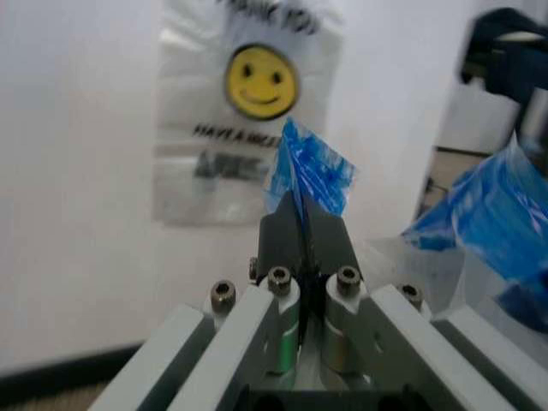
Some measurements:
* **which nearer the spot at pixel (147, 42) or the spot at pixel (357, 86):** spot at pixel (147, 42)
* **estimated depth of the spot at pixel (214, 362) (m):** 0.062
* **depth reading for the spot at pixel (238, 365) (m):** 0.062
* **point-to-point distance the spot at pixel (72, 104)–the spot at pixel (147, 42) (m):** 0.113
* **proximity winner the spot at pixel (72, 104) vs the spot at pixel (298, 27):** spot at pixel (72, 104)
